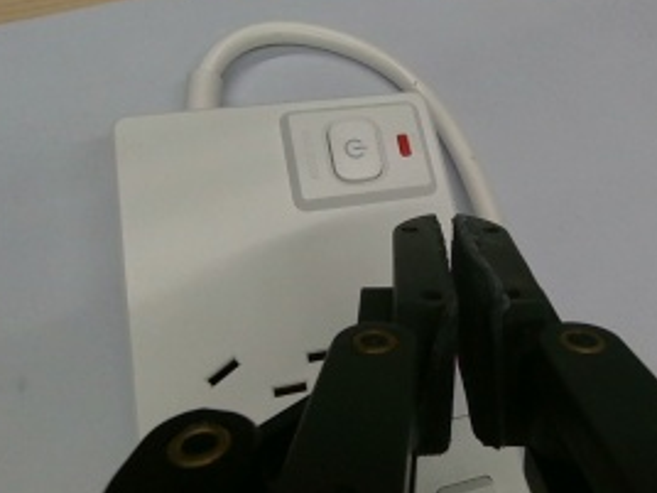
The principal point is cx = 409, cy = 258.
<question>Identify the power button and give its position relative to the camera as x, y, z in millimeters, using the axes x right, y down, z forward.</question>
<answer>(-15, -32, 144)</answer>
<question>Hey, could you tell me where the power strip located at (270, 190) sits relative to the gripper camera? Give me x, y, z in millimeters, with the axes defined as x right, y down, z forward.</question>
<answer>(-36, -18, 137)</answer>
